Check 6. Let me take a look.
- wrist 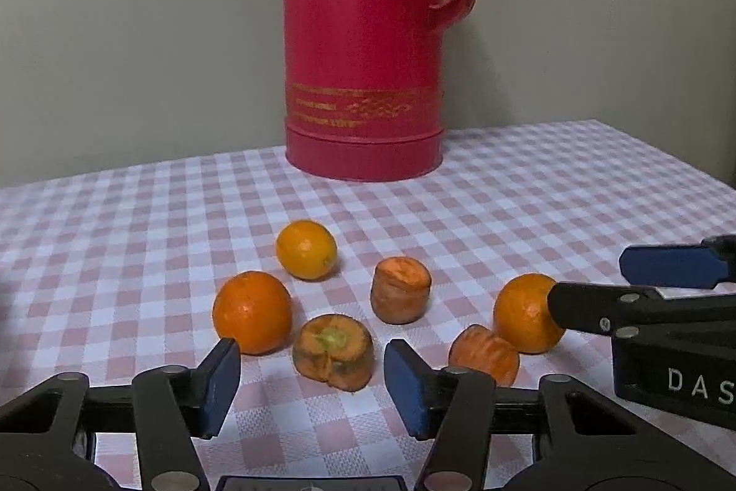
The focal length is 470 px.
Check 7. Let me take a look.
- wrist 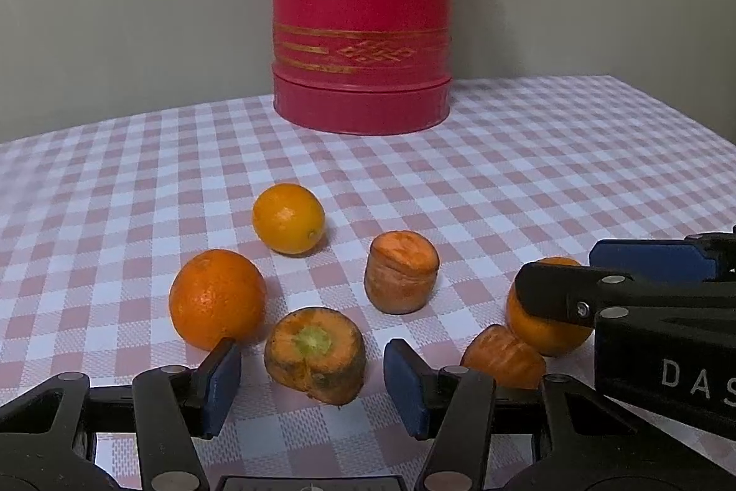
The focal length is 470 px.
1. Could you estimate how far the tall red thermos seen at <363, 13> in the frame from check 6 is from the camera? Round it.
around 0.34 m
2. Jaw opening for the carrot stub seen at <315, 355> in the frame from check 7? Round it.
around 0.03 m
